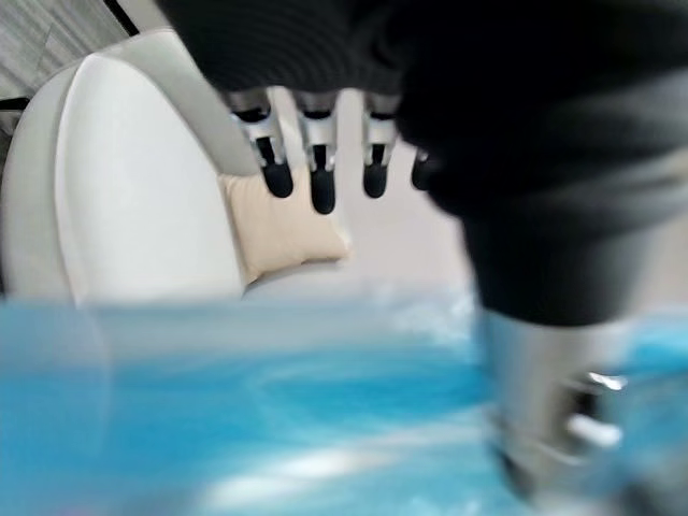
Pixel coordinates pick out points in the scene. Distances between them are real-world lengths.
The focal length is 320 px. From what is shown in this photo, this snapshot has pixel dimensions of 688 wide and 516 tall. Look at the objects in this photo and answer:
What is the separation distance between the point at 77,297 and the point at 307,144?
0.521 m

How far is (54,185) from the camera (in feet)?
1.627

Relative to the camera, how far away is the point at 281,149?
0.128 metres

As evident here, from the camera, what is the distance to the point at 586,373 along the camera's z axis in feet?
0.235

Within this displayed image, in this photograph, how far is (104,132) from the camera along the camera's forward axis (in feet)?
1.877

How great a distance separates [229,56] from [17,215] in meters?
0.657

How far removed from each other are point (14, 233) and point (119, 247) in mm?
142

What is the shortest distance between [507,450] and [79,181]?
65.8cm

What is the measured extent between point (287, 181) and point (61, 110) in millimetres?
655

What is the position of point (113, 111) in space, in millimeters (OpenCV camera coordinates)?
(-447, -289, 607)

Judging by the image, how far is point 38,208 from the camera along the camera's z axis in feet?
1.600

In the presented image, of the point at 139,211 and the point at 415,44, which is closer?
the point at 415,44

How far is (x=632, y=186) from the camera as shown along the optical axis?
5.1 cm

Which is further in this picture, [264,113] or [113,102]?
[113,102]

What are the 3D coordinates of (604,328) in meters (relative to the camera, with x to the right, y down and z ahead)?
(0.050, 0.012, 0.065)

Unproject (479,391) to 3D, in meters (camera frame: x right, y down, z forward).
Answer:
(0.075, 0.074, 0.193)

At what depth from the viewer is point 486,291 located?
71 millimetres

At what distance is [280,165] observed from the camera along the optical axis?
139 mm

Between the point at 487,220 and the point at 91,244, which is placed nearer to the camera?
the point at 487,220

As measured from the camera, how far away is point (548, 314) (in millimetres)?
66

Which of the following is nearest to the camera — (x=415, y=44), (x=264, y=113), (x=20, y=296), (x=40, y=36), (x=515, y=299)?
(x=415, y=44)

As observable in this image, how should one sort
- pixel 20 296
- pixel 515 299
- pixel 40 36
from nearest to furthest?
pixel 515 299 → pixel 20 296 → pixel 40 36
